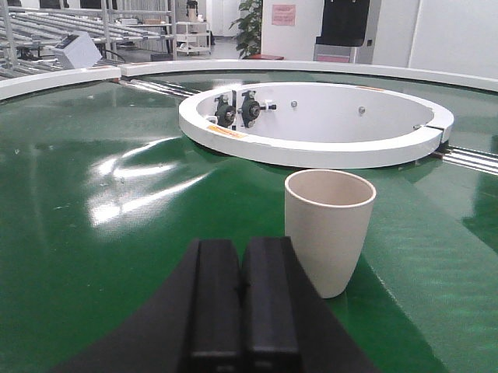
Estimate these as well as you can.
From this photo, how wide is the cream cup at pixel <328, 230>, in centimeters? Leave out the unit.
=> 6.9
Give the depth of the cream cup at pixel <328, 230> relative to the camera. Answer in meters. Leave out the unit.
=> 0.309
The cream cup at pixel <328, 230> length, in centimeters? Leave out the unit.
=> 11.6
